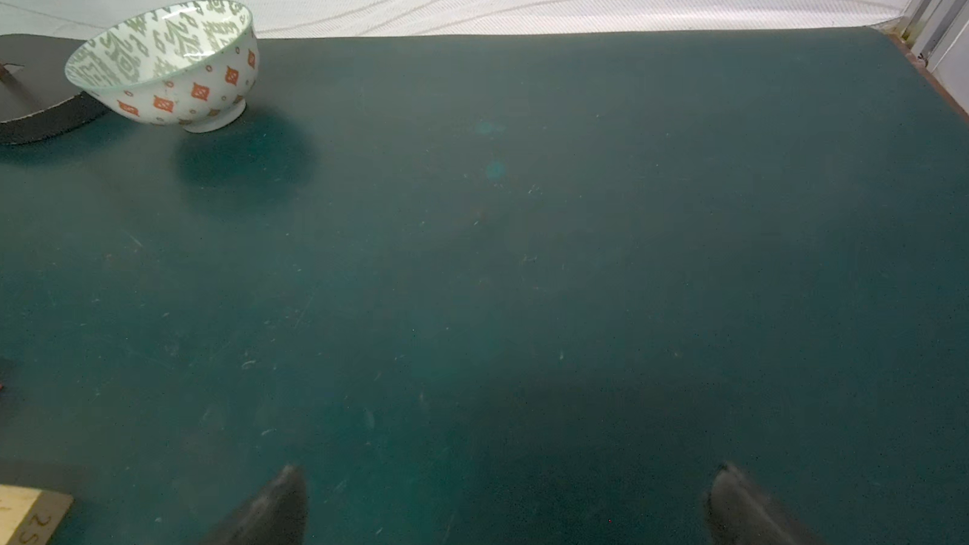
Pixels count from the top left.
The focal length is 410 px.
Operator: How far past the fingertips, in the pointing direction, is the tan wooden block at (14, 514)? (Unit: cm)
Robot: Approx. 3.2 cm
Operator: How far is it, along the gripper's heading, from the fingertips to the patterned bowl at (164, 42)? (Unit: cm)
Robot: Approx. 30.5 cm
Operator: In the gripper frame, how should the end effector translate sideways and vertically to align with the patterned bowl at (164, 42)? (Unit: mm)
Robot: 272 mm left, then 88 mm up
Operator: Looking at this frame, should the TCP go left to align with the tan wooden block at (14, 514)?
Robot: Yes
